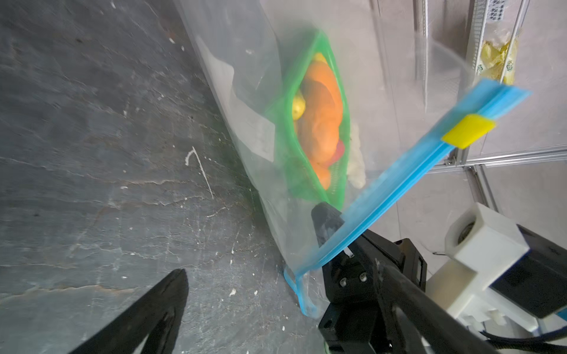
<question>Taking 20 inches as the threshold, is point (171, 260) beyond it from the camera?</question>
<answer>No.</answer>
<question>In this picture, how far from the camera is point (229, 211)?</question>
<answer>0.288 meters.</answer>
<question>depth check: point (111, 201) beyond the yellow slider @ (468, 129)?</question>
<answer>Yes.</answer>
